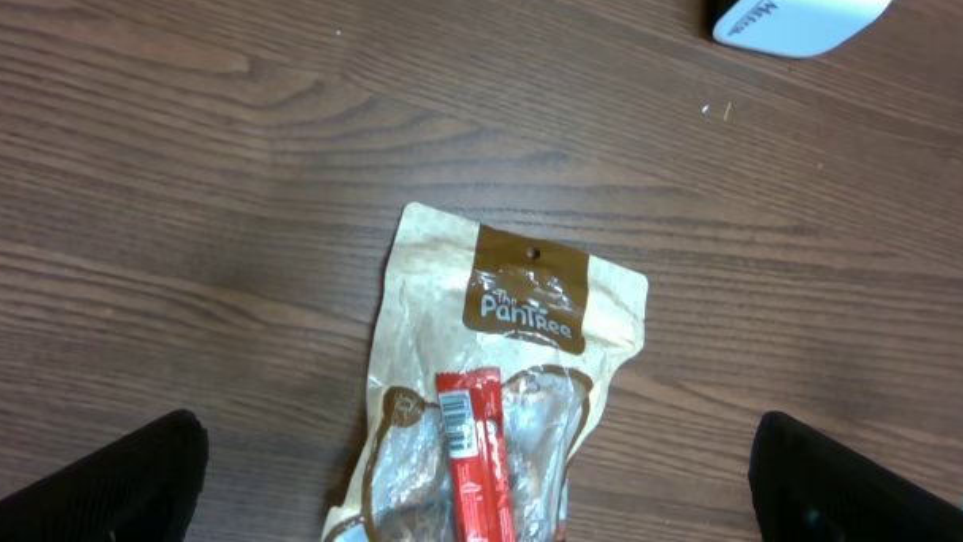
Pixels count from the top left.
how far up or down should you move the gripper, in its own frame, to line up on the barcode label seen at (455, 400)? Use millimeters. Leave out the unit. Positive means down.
109
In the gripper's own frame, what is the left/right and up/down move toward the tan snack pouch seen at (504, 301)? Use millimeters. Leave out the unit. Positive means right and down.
17, 70
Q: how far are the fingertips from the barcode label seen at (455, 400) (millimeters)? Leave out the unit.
173
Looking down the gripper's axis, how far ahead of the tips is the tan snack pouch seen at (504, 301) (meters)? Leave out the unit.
0.168
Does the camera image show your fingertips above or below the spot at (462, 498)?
above
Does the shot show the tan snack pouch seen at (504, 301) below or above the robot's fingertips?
above
